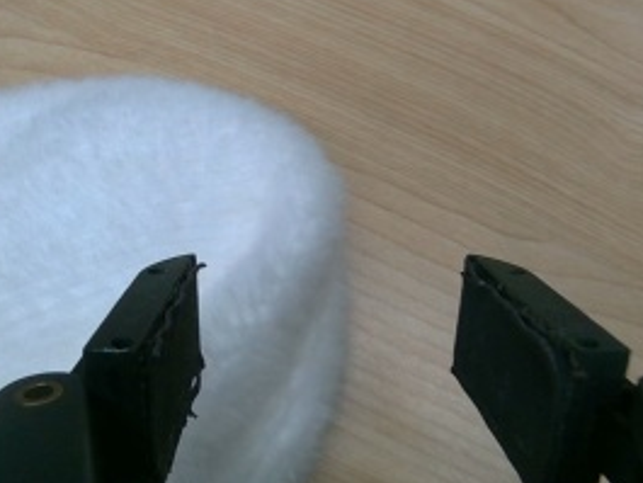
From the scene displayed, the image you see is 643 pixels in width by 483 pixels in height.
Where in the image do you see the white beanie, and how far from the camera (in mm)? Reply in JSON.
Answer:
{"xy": [13, 248], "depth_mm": 158}

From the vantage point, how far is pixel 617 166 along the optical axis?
0.18m

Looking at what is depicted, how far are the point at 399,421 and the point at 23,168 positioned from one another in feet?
0.47

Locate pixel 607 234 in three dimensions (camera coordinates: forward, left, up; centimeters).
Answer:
(17.5, -9.1, 0.2)

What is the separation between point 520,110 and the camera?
0.19 meters

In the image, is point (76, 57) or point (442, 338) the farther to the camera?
point (76, 57)

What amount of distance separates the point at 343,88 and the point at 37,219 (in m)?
0.11

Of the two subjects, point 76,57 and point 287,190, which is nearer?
point 287,190

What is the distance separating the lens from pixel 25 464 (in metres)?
0.05

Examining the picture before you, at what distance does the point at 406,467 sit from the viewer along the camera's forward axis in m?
0.15

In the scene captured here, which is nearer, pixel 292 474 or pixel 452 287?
pixel 292 474

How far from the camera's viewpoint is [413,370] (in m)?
0.16

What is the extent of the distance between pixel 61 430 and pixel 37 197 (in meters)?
0.13

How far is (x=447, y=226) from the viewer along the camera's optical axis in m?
0.17

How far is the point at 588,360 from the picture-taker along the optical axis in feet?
0.23

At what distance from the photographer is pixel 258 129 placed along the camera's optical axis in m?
0.17

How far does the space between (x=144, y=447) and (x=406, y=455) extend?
9.8 centimetres

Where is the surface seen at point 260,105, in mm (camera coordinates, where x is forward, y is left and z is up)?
(187, 22, 48)
